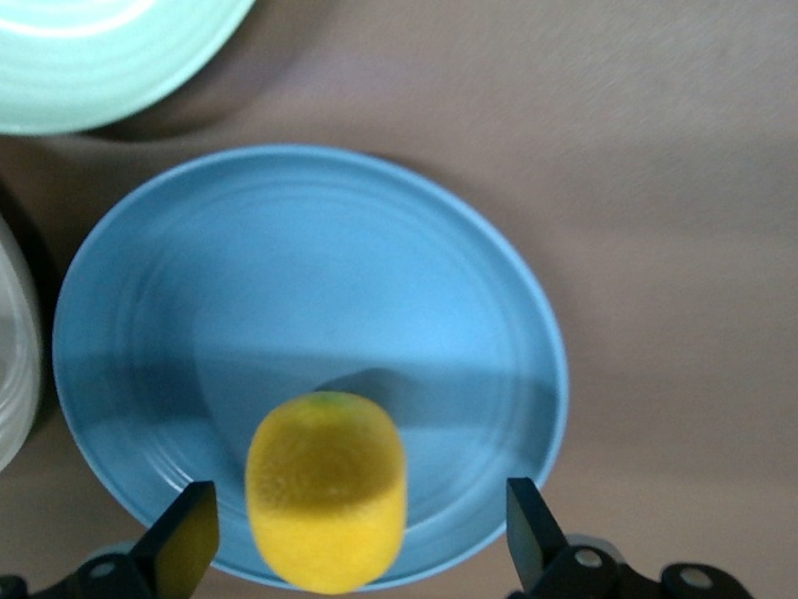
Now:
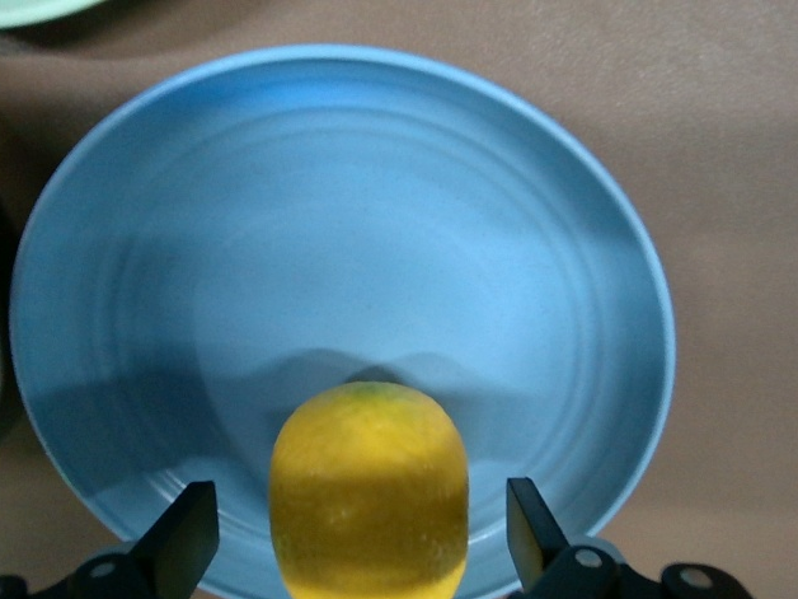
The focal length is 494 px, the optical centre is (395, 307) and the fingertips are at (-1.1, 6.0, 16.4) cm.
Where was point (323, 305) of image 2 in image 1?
[297, 329]
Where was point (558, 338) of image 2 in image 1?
[484, 358]
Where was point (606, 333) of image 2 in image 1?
[520, 355]
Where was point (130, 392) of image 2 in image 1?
[143, 396]
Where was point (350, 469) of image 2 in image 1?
[308, 465]
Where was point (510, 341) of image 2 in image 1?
[446, 360]
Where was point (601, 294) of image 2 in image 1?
[514, 325]
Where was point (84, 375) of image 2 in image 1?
[107, 382]
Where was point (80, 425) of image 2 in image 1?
[103, 421]
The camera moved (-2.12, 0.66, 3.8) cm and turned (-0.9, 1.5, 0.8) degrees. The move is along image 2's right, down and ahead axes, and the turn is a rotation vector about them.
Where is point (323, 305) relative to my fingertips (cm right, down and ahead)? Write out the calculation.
Same point in image 1: (297, 329)
Lens distortion: small
With the camera's turn undone = (297, 329) rotated by (0.9, -1.5, -0.8) degrees = (284, 323)
Shift in x = 284 - 323 = -39 px
Pixels from centre = 284 - 395 = -111 px
Depth = (focal length × move right - pixels from centre × move ahead) / shift = (494 × (-2.12) - (-111) × 3.8) / (-39) = (-1047.28 - (-421.8)) / (-39) = -625.48 / (-39) = 16.0 cm
Right of the camera = (x - centre x) × depth / focal length = (323 - 395) × 16.0 / 494 = -2.3 cm
Down from the camera = (y - centre y) × depth / focal length = (305 - 307) × 16.0 / 494 = -0.1 cm
From the fingertips = (right, down, depth) - fingertips = (-2.3, -0.1, 16.0) - (-1.1, 6.0, 16.4) = (-1.2, -6.1, -0.4) cm
Between the fingers? no
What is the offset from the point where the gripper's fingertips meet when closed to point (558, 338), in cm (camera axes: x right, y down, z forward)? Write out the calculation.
Same point in image 1: (484, 358)
Lens distortion: small
With the camera's turn undone = (484, 358) rotated by (0.9, -1.5, -0.8) degrees = (471, 349)
Shift in x = 471 - 558 = -87 px
Pixels from centre = 471 - 395 = 76 px
Depth = (focal length × move right - pixels from centre × move ahead) / shift = (494 × (-2.12) - 76 × 3.8) / (-87) = (-1047.28 - 288.8) / (-87) = -1336.08 / (-87) = 15.4 cm
Right of the camera = (x - centre x) × depth / focal length = (558 - 395) × 15.4 / 494 = 5.1 cm
Down from the camera = (y - centre y) × depth / focal length = (338 - 307) × 15.4 / 494 = 1.0 cm
From the fingertips = (right, down, depth) - fingertips = (5.1, 1.0, 15.4) - (-1.1, 6.0, 16.4) = (6.2, -5.0, -1.0) cm
Between the fingers? no
